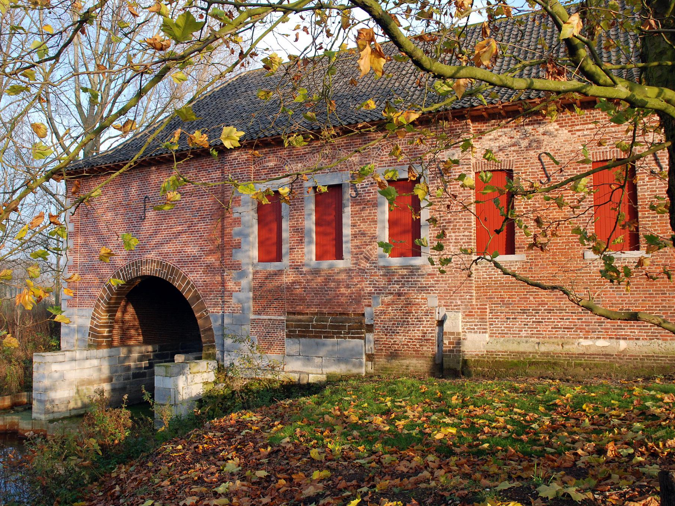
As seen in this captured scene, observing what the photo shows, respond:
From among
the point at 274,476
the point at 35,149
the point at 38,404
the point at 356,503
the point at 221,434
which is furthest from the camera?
the point at 38,404

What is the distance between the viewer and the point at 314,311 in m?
11.8

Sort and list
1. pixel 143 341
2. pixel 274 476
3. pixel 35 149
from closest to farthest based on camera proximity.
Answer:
pixel 35 149, pixel 274 476, pixel 143 341

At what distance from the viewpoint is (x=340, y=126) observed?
34.7 ft

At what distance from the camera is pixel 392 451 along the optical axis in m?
5.72

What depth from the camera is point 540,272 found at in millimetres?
10043

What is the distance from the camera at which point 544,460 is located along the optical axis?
15.8 ft

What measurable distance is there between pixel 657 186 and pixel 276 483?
8.13m

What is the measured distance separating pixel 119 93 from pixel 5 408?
438 inches

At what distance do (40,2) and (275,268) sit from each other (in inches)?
363

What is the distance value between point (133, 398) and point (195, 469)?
10.2 metres

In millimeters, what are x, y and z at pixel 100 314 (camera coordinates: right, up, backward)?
(-6514, -1680, -14736)

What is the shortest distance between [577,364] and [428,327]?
2.74 meters

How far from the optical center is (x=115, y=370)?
1523 centimetres

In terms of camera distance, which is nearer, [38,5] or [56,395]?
[38,5]

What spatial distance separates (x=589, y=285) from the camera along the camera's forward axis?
32.3 ft

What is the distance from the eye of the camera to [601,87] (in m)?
3.07

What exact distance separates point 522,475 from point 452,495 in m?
0.68

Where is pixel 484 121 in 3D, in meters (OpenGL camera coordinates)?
(2.84, 2.54, -10.49)

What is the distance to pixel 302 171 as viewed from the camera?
14.4 ft

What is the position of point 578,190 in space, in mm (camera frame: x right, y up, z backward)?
(2001, 520, -4532)

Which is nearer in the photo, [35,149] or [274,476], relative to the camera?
[35,149]

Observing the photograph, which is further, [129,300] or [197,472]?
[129,300]
